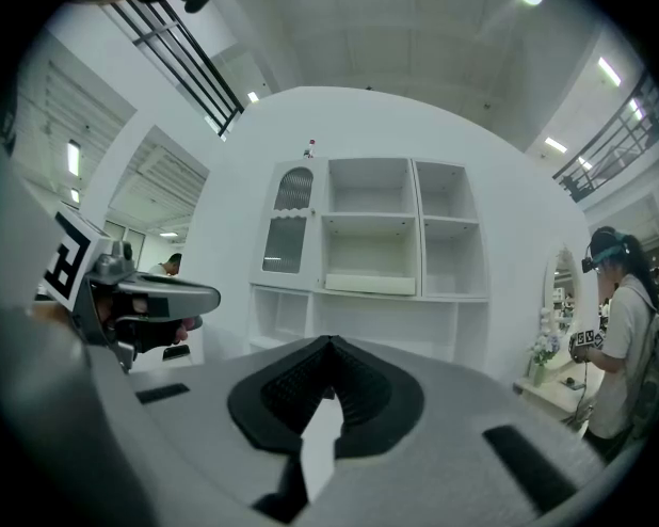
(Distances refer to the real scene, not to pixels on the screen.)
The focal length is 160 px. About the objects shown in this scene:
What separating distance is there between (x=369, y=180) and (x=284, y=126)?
1122 mm

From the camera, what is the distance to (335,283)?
600 mm

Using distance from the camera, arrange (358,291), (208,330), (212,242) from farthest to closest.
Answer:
(212,242), (208,330), (358,291)

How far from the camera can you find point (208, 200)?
1238 millimetres

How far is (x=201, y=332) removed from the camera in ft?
3.09

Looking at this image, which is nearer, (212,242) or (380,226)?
(380,226)

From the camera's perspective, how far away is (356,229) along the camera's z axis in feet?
2.58

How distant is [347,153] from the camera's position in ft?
3.22

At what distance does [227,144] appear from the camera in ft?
4.60

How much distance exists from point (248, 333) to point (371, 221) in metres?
0.74

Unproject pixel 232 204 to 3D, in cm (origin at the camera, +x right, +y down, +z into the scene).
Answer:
(-77.0, -46.5, 112.4)

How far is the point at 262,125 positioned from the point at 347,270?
69.78 inches

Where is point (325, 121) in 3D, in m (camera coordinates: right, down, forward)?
(-0.035, -1.234, 1.113)

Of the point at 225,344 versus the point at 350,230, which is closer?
the point at 350,230

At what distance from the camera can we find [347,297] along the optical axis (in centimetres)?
82.9

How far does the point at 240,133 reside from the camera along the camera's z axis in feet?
4.56

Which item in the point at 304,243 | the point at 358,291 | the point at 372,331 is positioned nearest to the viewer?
the point at 358,291

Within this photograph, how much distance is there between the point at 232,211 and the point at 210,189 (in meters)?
0.54

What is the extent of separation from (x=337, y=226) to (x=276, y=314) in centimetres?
58.3

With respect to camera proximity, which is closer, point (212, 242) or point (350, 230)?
point (350, 230)

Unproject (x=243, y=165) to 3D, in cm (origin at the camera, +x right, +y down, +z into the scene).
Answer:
(-77.0, -86.4, 120.0)

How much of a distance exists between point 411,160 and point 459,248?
1.640ft

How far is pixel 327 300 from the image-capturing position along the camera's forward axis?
84.6cm
